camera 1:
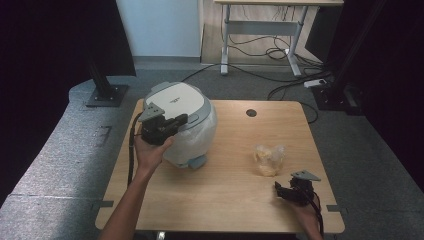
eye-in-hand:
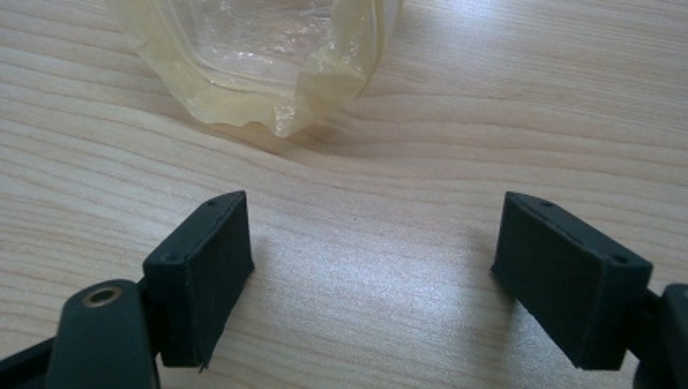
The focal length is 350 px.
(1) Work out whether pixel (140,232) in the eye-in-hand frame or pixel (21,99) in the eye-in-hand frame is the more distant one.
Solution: pixel (21,99) in the eye-in-hand frame
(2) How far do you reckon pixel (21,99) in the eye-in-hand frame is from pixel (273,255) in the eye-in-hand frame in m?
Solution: roughly 0.123 m
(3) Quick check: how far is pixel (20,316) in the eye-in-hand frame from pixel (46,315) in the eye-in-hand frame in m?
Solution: roughly 0.007 m
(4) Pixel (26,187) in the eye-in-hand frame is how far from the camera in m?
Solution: roughly 0.118 m
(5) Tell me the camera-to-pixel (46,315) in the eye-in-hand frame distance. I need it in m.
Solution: roughly 0.098 m
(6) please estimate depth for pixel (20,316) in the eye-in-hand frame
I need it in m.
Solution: roughly 0.098 m
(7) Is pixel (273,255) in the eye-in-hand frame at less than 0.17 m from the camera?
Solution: yep
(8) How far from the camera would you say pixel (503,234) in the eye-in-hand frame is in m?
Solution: roughly 0.087 m
